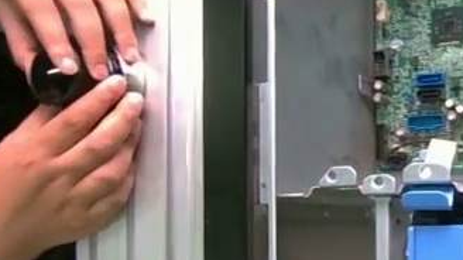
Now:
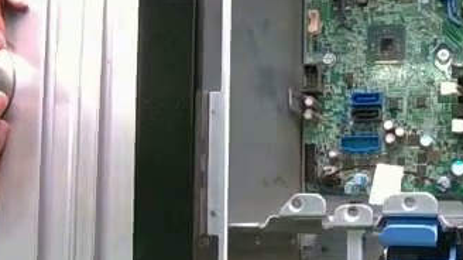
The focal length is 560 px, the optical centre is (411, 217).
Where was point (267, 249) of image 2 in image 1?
[339, 221]
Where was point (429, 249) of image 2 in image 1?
[448, 213]
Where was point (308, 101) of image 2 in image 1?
[377, 85]
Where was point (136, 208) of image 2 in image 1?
[205, 183]
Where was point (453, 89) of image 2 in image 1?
out of view
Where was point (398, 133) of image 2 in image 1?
[459, 110]
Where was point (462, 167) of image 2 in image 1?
out of view
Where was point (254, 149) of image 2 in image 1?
[321, 131]
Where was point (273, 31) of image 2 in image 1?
[339, 24]
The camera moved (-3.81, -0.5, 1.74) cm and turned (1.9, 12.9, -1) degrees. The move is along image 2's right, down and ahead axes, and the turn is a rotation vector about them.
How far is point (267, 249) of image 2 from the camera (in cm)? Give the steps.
Match in image 1: (339, 221)
Lens distortion: small
With the camera's turn undone = (339, 221) rotated by (-1.9, -12.9, 1) degrees = (204, 238)
Disparity in x = 204 − 267 = -63 px
Pixels from centre = 204 − 411 = -207 px
Depth = (focal length × move right − pixels from centre × move ahead) ÷ disparity = (560 × (-3.81) − (-207) × 1.74) ÷ (-63) = (-2133.6 − (-360.18)) ÷ (-63) = -1773.42 ÷ (-63) = 28.1 cm
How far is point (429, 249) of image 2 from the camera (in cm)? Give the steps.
Match in image 1: (448, 213)
Lens distortion: small
With the camera's turn undone = (448, 213) rotated by (-1.9, -12.9, 1) degrees = (321, 231)
Disparity in x = 321 − 429 = -108 px
Pixels from centre = 321 − 411 = -90 px
Depth = (focal length × move right − pixels from centre × move ahead) ÷ disparity = (560 × (-3.81) − (-90) × 1.74) ÷ (-108) = (-2133.6 − (-156.6)) ÷ (-108) = -1977 ÷ (-108) = 18.3 cm
